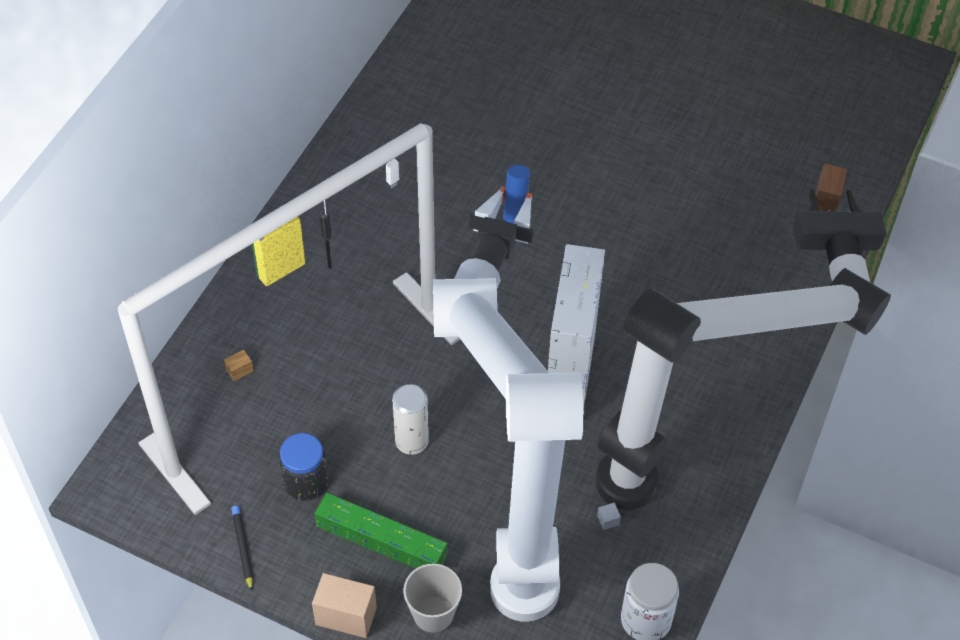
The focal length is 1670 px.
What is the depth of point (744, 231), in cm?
290.6
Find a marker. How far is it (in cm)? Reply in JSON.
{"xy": [242, 545], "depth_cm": 254.3}
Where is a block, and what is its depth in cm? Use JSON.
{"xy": [238, 365], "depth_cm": 270.5}
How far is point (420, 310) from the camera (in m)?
2.795
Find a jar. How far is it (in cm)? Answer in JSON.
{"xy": [650, 602], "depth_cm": 237.8}
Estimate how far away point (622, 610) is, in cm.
246.5
